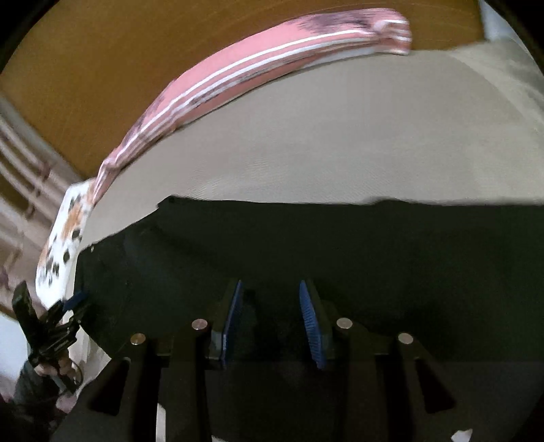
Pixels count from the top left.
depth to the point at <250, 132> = 11 inches
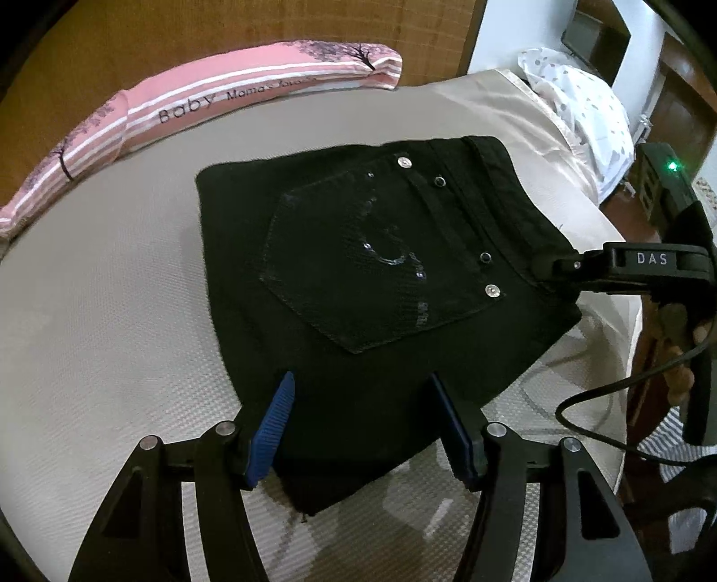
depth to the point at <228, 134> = 12 inches
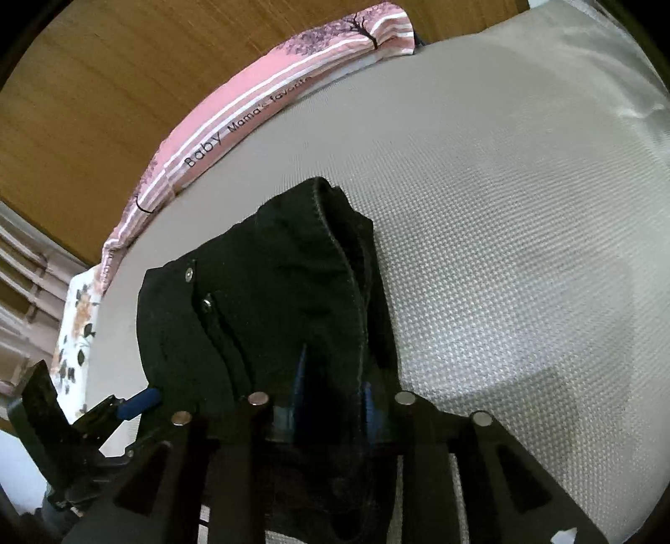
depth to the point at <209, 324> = 5 inches
